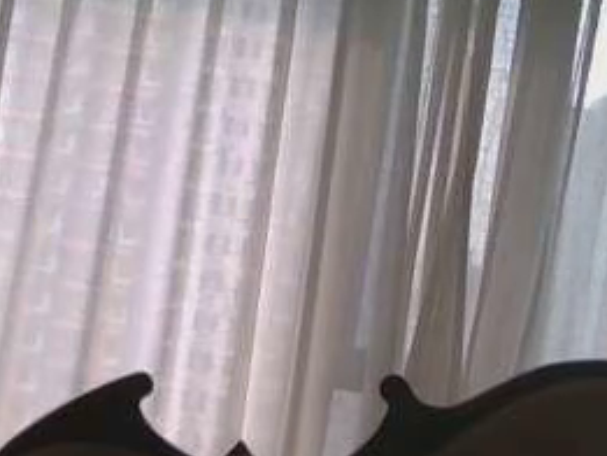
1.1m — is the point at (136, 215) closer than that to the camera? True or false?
false

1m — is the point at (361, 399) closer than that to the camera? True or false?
false

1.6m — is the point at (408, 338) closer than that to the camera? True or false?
false

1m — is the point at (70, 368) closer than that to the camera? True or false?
false

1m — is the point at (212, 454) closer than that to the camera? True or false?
false

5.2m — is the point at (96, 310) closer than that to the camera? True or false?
true

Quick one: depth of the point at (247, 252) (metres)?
2.56

